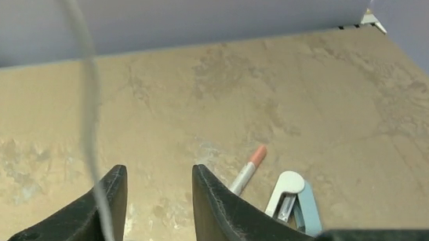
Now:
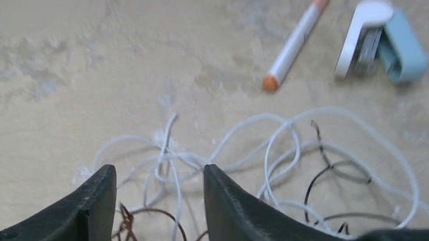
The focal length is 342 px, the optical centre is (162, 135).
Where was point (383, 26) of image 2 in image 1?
[296, 194]
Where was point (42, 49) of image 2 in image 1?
[27, 154]
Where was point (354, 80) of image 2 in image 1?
hidden
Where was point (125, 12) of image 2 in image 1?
[104, 133]
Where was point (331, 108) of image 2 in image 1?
out of view
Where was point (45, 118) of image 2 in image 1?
[21, 223]
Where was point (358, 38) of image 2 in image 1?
[277, 202]
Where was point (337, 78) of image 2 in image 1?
hidden
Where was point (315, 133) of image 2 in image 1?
out of view
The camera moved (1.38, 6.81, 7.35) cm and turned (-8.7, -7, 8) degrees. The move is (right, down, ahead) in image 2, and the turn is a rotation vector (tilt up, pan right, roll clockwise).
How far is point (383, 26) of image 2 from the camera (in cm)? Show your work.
Match in image 1: (296, 194)
Lens distortion: small
With the camera's turn undone = (296, 194) rotated by (8.7, 7, -8) degrees = (349, 120)
Disparity in y = 120 - 26 = 94 px
Pixels from centre = 120 - 135 = -15 px
Depth = (focal length * move down - pixels from centre * move ahead) / disparity = (342 * 6.81 - (-15) * 7.35) / 94 = (2329.02 - (-110.25)) / 94 = 2439.27 / 94 = 25.9 cm
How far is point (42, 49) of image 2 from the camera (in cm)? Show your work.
Match in image 1: (27, 154)
Lens distortion: small
With the camera's turn undone = (27, 154) rotated by (8.7, 7, -8) degrees = (74, 117)
Disparity in y = 117 - 49 = 68 px
Pixels from centre = 117 - 135 = -18 px
Depth = (focal length * move down - pixels from centre * move ahead) / disparity = (342 * 6.81 - (-18) * 7.35) / 68 = (2329.02 - (-132.3)) / 68 = 2461.32 / 68 = 36.2 cm
